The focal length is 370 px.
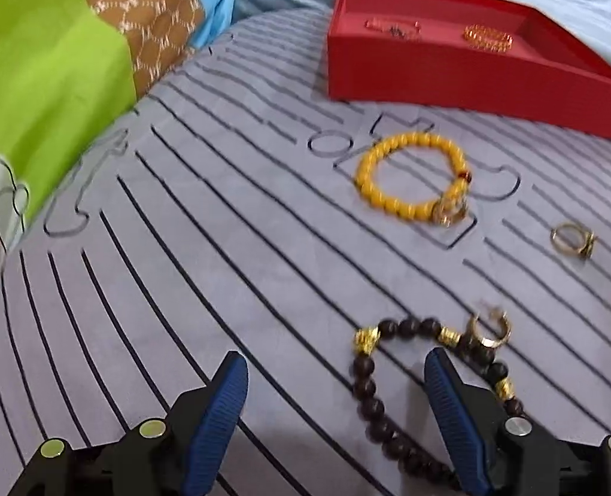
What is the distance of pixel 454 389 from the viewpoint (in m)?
0.088

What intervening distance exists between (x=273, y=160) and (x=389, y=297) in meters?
0.101

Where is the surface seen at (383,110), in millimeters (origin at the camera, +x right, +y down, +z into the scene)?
(50, -91, 228)

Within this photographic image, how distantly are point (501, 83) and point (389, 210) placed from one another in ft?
0.438

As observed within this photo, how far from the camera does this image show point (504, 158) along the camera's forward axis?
0.194 metres

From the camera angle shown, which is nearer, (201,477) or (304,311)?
(201,477)

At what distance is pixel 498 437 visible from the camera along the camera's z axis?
2.65 inches

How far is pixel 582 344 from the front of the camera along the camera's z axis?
0.121 metres

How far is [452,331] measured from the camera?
0.130 meters

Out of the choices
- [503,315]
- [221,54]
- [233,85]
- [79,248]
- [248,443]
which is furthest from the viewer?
[221,54]

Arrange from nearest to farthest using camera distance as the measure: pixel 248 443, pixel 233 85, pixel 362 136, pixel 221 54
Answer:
pixel 248 443, pixel 362 136, pixel 233 85, pixel 221 54

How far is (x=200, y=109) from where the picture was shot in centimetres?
24.0

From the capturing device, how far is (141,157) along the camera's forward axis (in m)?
0.208

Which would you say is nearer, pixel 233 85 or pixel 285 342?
pixel 285 342

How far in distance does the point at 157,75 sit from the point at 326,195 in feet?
0.746

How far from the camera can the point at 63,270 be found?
0.158 meters

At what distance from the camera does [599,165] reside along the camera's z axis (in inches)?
7.54

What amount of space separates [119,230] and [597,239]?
25.3 cm

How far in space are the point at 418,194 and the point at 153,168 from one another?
0.149 m

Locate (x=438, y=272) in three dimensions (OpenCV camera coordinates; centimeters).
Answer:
(5.6, 1.0, 14.9)

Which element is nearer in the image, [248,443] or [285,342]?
[248,443]

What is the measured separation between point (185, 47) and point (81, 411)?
34.7 cm

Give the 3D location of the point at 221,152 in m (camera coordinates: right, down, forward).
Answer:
(-0.049, -0.056, 0.206)
